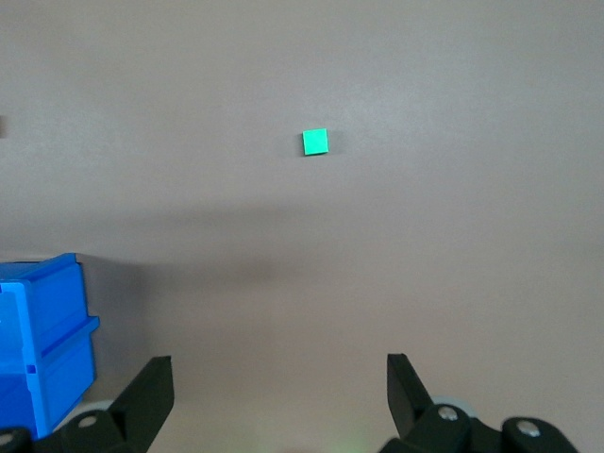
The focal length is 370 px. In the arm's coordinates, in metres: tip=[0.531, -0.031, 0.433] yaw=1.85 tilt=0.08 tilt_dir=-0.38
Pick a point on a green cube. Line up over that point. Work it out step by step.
Green cube: pixel (315, 139)
Going straight down, the gripper lands at: (307, 216)
Error right in the picture ≈ 0.014 m
Error up in the picture ≈ 0.122 m
Picture right, in the arm's axes = (cos(yaw), sin(yaw)) = (cos(1.85), sin(1.85)) = (-0.276, 0.961)
Picture up, in the arm's axes = (-sin(yaw), cos(yaw)) = (-0.961, -0.276)
Move = error right × picture right + error up × picture up = 0.014 × (-0.276, 0.961) + 0.122 × (-0.961, -0.276) = (-0.121, -0.020) m
New position = tip + move = (0.531, -0.031) + (-0.121, -0.020) = (0.410, -0.051) m
Distance to move = √((-0.121)² + (-0.020)²) = 0.123 m
Lined up already (within 0.02 m)? 0.123 ≥ 0.02, so no
